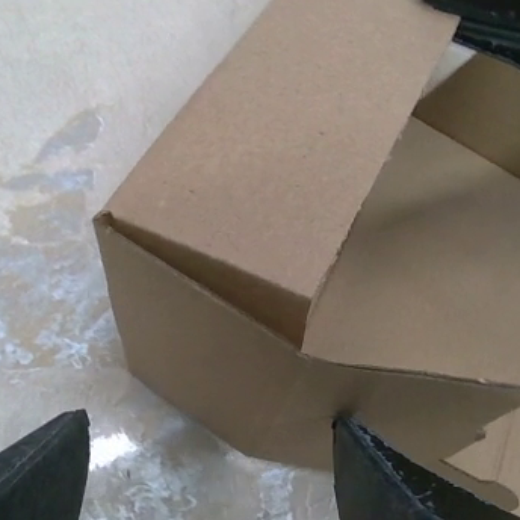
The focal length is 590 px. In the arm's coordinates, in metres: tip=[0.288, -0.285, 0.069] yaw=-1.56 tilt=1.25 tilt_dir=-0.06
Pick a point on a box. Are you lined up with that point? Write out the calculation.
Box: pixel (328, 245)
Going straight down, the gripper lands at: (180, 470)
Offset right in the image ≈ 0.015 m
Offset up in the image ≈ 0.027 m
Image right, in the arm's axes = (cos(yaw), sin(yaw)) = (cos(-1.56), sin(-1.56)) = (0.011, -1.000)
Image up, in the arm's axes = (-sin(yaw), cos(yaw)) = (1.000, 0.011)
Move = offset right × image right + offset up × image up = 0.015 × (0.011, -1.000) + 0.027 × (1.000, 0.011) = (0.027, -0.015) m
Goal = tip + move = (0.288, -0.285) + (0.027, -0.015) = (0.315, -0.300) m
Length of the move = √(0.027² + (-0.015)²) = 0.031 m
Lined up (within 0.02 m)? 0.031 ≥ 0.02, so no
